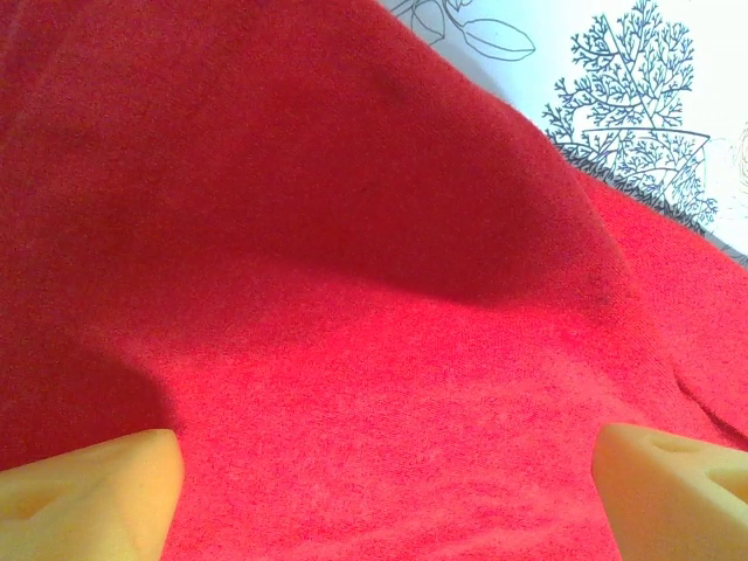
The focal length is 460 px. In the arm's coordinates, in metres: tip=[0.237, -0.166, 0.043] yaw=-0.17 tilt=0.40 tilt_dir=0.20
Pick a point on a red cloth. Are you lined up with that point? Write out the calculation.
Red cloth: pixel (292, 248)
Where the gripper would land: (350, 390)
Error right in the picture: about -0.012 m
Error up in the picture: about 0.038 m
Picture right, in the arm's axes = (cos(yaw), sin(yaw)) = (cos(-0.17), sin(-0.17)) = (0.986, -0.169)
Picture up, in the arm's axes = (-sin(yaw), cos(yaw)) = (0.169, 0.986)
Move = error right * picture right + error up * picture up = -0.012 * (0.986, -0.169) + 0.038 * (0.169, 0.986) = (-0.005, 0.039) m
Target = tip + move = (0.237, -0.166) + (-0.005, 0.039) = (0.232, -0.127) m
Distance to move = sqrt((-0.005)^2 + 0.039^2) = 0.039 m
Lined up (within 0.02 m)? 0.039 >= 0.02, so no
